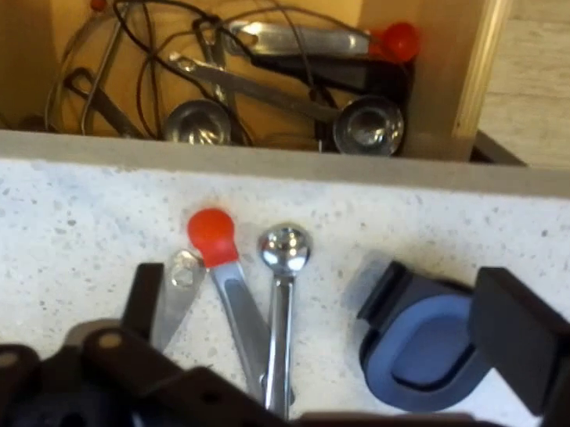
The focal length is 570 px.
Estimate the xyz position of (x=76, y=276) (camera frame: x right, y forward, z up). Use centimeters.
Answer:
(-9.2, 24.4, -2.8)

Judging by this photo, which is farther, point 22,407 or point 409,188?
point 409,188

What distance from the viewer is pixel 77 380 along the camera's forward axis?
106 millimetres

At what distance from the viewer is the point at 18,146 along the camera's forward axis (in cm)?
22.9

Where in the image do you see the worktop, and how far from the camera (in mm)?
(2, 217), 228 mm

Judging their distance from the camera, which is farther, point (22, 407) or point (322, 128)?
point (322, 128)

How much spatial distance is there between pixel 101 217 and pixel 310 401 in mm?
140

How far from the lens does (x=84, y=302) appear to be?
0.25m

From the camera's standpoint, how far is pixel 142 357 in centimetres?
10.6

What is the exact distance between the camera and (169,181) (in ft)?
0.75

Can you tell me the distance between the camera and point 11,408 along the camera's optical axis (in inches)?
3.48

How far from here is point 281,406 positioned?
0.26 meters

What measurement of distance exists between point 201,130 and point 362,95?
10.5cm

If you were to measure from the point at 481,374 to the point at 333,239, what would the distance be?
0.09m

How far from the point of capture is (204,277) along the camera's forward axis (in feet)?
0.81

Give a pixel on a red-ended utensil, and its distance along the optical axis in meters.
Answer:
(239, 310), 0.249 meters

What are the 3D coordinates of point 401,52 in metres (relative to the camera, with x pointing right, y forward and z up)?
(0.070, 0.369, 0.099)

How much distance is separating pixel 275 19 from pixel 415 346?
0.705ft

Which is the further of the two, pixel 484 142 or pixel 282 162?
pixel 484 142
